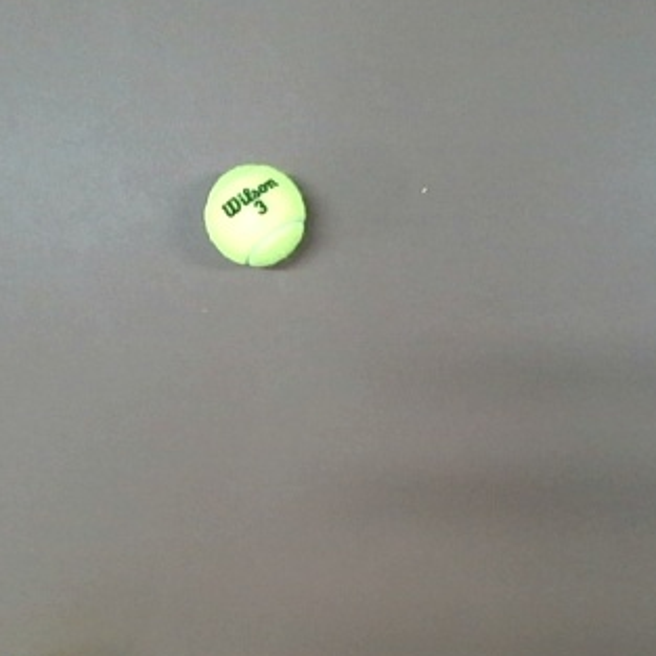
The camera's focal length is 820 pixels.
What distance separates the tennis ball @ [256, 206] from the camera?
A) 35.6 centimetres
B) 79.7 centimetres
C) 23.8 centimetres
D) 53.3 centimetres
D

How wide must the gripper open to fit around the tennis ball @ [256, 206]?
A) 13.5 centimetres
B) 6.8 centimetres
B

